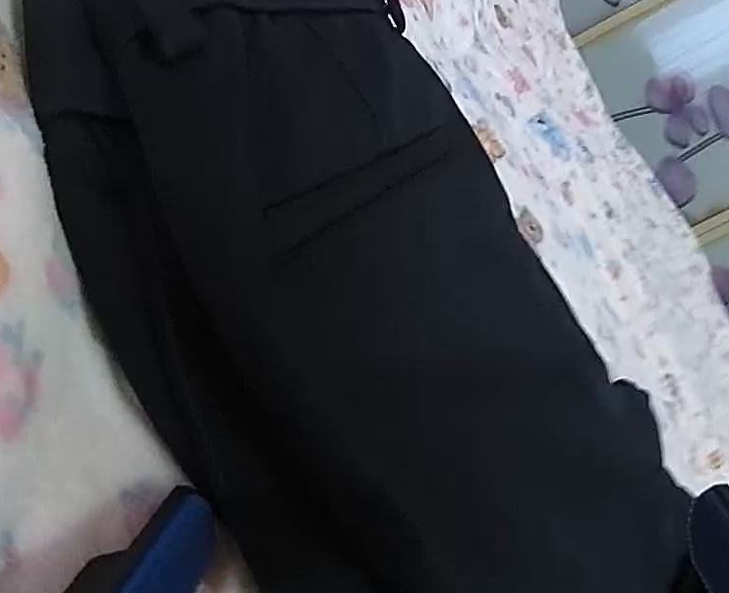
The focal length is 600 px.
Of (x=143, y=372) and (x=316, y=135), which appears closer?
(x=143, y=372)

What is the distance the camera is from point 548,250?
15.23 inches

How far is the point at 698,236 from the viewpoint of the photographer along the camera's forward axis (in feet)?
6.680

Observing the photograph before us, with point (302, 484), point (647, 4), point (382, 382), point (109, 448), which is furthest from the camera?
point (647, 4)

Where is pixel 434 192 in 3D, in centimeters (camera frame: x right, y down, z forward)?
(2.4, -3.6, 20.4)

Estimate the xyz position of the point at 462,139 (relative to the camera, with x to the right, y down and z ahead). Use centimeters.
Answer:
(4.0, -6.6, 24.4)

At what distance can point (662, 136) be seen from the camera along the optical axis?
1.966 metres

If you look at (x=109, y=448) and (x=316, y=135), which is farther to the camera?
(x=316, y=135)

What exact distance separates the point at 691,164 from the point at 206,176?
2256mm

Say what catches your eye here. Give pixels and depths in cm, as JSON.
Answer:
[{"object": "black pants", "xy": [357, 298], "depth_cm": 15.2}]

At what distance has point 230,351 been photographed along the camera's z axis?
0.397ft

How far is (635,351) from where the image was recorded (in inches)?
18.54

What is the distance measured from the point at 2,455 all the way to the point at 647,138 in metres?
2.287

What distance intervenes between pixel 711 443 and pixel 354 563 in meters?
0.571

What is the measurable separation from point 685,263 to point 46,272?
4.073 feet

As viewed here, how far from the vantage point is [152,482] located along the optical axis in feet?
0.360

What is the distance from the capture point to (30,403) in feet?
0.294

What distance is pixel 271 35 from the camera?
0.525 ft
